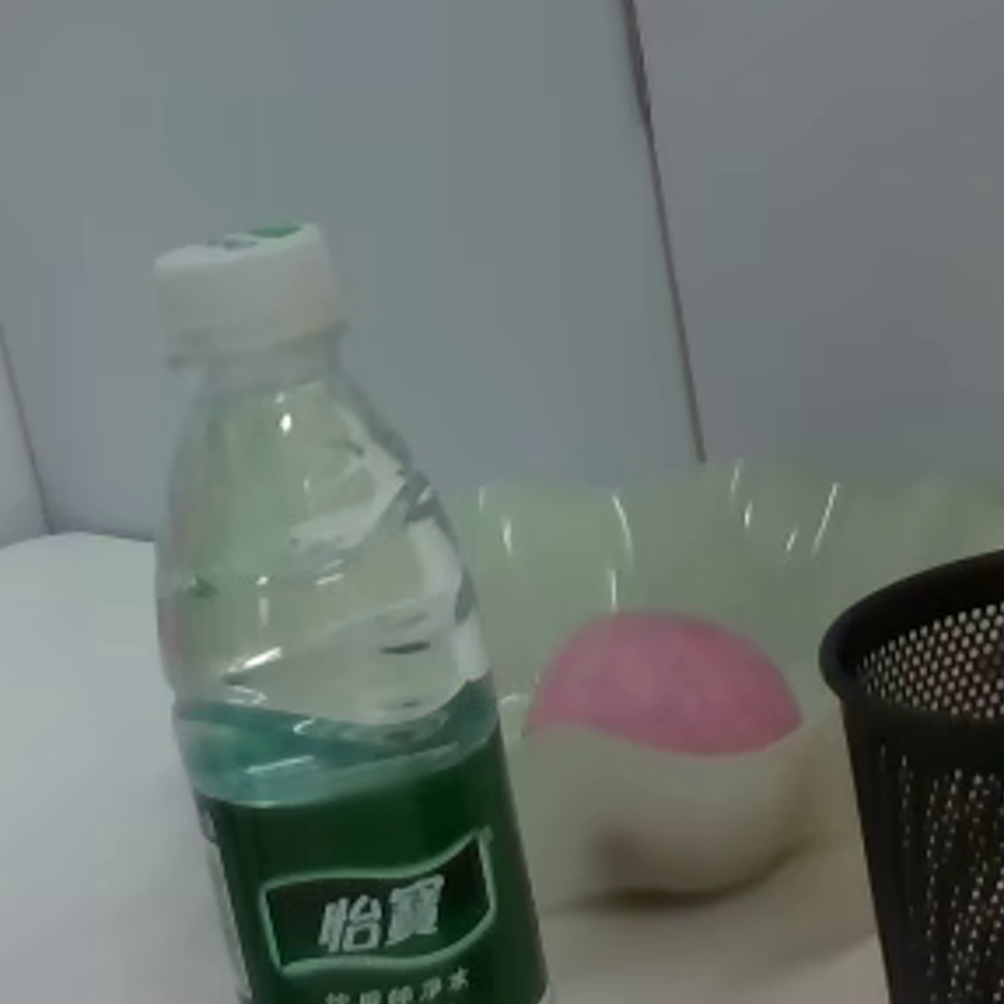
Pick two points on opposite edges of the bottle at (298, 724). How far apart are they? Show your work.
Real size ≈ 5.7 cm
Endpoints: (184, 750), (491, 682)
Size in pixels = √((491 − 184)² + (750 − 682)²) = 314 px
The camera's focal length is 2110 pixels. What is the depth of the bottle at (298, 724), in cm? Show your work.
Distance from the camera = focal length × real size ÷ size in pixels = 2110 × 5.7 ÷ 314 = 38.3 cm
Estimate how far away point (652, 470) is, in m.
0.670
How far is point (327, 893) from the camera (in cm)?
37.3
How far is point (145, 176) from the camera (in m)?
0.831
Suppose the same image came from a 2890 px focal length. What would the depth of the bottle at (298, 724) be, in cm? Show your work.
Distance from the camera = focal length × real size ÷ size in pixels = 2890 × 5.7 ÷ 314 = 52.5 cm
